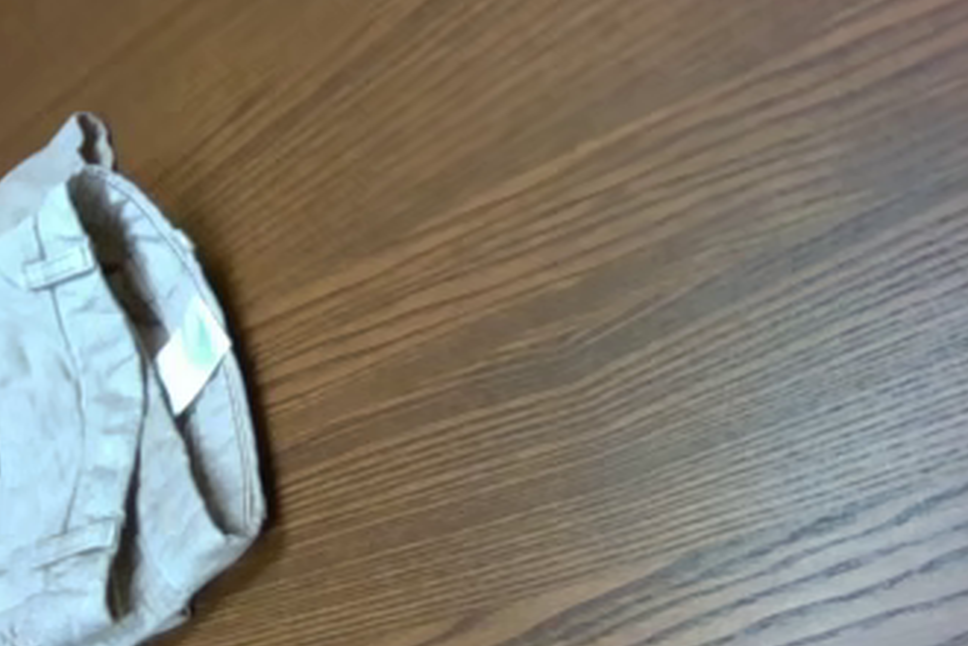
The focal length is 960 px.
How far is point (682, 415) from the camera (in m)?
0.325
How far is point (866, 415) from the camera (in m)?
0.292
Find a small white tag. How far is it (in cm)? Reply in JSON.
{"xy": [198, 347], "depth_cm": 44.4}
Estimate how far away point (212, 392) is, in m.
0.434
